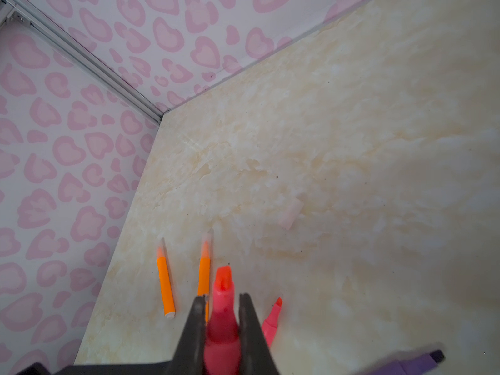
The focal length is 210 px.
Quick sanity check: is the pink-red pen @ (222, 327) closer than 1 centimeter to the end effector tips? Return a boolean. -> false
